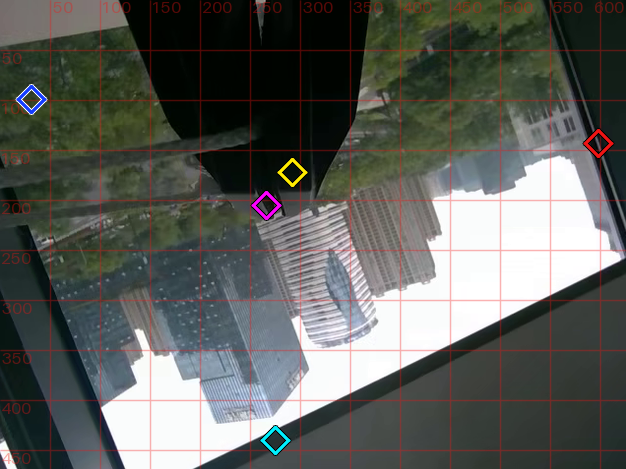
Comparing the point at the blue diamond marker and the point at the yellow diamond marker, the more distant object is the point at the blue diamond marker.
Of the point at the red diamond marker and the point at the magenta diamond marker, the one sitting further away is the point at the red diamond marker.
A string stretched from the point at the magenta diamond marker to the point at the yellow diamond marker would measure 1.7 cm.
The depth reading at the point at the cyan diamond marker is 90.9 cm.
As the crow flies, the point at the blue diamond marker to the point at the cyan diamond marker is 99.5 cm.
